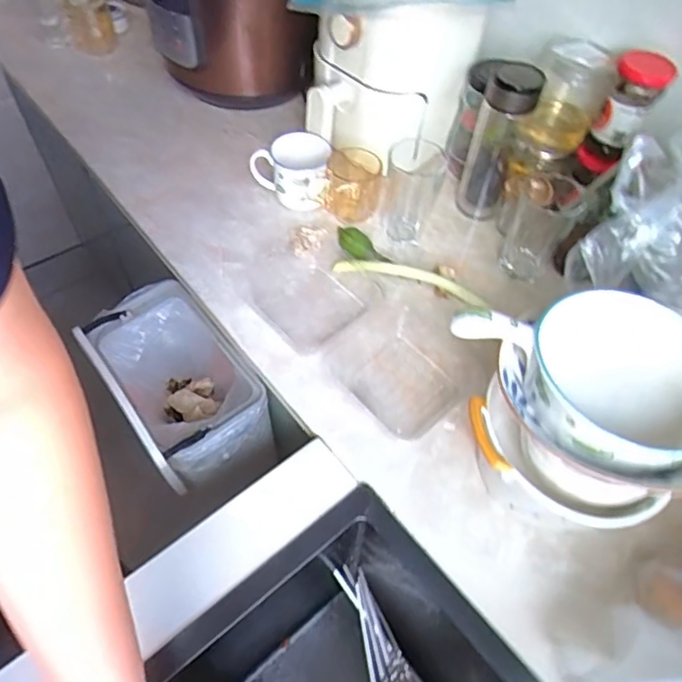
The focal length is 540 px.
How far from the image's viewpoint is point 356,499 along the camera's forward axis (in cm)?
52.6

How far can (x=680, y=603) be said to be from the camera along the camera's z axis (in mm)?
449

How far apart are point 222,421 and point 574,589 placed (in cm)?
41.6

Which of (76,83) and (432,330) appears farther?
(76,83)

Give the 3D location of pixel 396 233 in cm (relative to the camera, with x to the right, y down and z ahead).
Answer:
(7.5, -14.5, 73.0)

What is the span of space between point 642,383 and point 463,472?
187mm

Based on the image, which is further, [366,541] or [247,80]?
[247,80]

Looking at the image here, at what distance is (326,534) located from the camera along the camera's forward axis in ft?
1.673

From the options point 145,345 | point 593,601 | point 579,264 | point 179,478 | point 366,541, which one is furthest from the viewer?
point 145,345

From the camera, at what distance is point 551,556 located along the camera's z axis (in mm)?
504

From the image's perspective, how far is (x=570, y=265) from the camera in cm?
55.1

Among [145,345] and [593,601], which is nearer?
[593,601]

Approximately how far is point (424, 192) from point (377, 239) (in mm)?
102

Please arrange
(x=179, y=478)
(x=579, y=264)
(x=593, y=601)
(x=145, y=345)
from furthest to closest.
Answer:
(x=145, y=345)
(x=179, y=478)
(x=579, y=264)
(x=593, y=601)

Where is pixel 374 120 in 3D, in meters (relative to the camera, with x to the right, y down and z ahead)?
(0.044, -0.294, 0.722)

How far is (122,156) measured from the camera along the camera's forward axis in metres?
0.818

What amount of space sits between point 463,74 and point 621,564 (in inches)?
23.39

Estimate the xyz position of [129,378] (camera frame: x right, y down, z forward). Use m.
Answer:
(-0.302, 0.054, 0.774)

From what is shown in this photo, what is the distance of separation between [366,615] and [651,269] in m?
0.454

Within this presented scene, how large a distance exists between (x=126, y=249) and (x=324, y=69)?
2.013 ft

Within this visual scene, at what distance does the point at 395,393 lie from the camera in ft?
1.962

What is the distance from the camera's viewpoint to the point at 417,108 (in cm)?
71.1

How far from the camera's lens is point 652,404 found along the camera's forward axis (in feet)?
1.461
